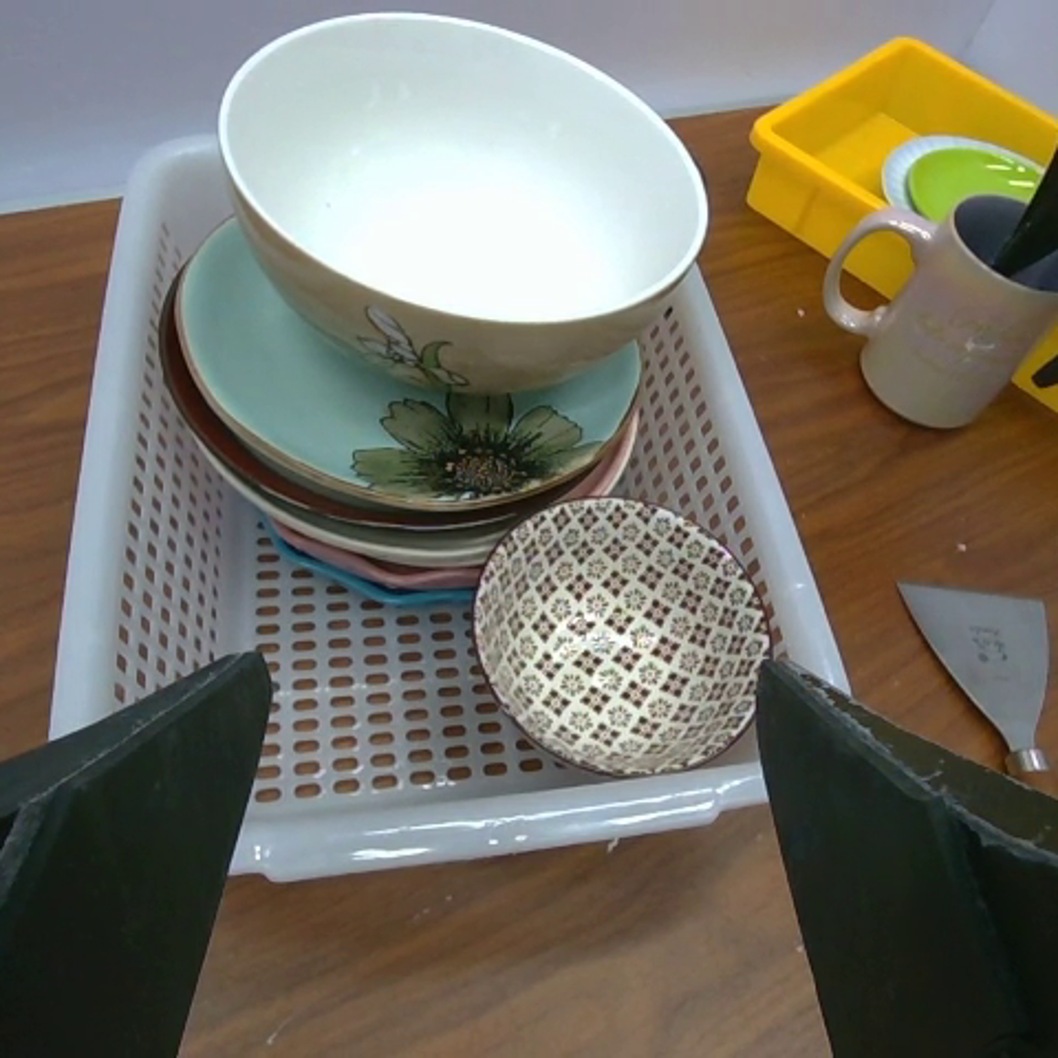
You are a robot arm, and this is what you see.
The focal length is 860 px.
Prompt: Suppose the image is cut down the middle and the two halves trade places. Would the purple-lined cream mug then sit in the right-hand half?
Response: No

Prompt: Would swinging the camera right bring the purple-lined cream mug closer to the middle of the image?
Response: Yes

